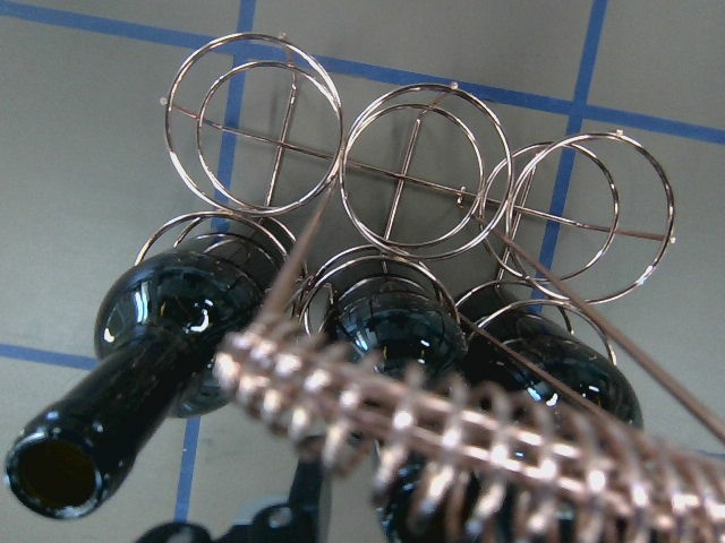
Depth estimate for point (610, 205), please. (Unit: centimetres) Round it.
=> 38 cm
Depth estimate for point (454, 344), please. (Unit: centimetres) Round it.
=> 24 cm
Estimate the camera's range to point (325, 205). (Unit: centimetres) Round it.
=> 36 cm
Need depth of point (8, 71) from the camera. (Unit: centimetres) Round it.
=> 35 cm
